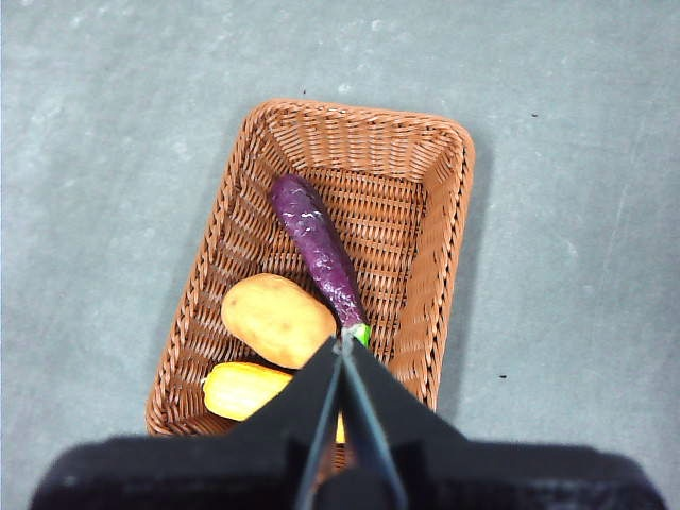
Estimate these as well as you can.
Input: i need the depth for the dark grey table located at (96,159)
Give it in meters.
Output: approx. 0.482 meters
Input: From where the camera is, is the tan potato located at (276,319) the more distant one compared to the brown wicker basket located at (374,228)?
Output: no
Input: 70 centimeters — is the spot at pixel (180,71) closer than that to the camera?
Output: yes
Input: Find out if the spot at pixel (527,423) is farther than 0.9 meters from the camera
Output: no
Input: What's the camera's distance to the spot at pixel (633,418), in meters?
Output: approx. 0.359 meters
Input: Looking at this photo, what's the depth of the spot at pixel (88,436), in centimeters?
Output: approx. 39.3 centimeters
